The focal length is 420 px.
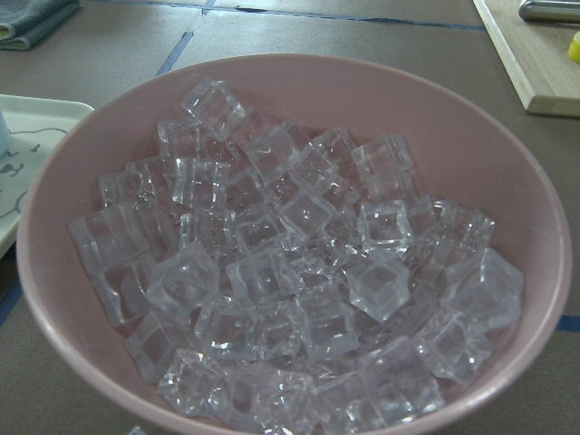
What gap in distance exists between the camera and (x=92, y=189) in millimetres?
192

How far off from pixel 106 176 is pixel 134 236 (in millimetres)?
35

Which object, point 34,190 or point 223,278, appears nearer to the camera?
point 34,190

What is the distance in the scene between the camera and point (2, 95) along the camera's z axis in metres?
0.356

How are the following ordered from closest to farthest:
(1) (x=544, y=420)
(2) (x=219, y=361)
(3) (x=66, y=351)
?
(3) (x=66, y=351)
(2) (x=219, y=361)
(1) (x=544, y=420)

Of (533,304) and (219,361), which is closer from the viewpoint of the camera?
(533,304)

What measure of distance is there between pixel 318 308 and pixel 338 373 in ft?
0.091

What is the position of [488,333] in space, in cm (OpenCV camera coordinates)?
(7.4, 4.2, 15.7)

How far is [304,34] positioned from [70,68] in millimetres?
248

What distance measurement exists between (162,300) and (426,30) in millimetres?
458

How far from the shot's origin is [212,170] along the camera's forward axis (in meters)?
0.220

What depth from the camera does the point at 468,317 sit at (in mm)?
160

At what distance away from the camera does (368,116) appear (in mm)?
241

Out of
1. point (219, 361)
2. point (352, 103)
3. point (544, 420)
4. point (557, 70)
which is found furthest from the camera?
point (557, 70)

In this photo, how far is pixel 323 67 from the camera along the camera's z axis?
0.775ft

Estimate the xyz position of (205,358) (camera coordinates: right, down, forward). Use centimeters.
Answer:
(-3.3, 5.4, 16.3)

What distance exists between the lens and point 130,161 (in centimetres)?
21.0

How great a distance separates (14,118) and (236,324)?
297mm

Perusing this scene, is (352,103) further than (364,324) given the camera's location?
Yes

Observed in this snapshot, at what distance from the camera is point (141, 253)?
0.188m

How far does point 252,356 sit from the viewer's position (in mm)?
175

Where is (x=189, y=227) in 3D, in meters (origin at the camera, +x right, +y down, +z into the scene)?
(-0.049, 0.004, 0.205)

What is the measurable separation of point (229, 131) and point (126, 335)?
119mm
